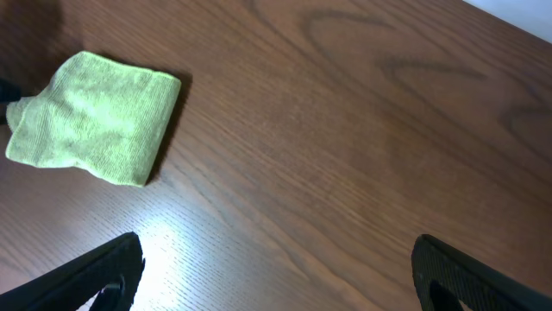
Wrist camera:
**Question:** From the tips of the fingers, how far is it to the cloth @ (89, 126)?
**Answer:** Approximately 11.9 inches

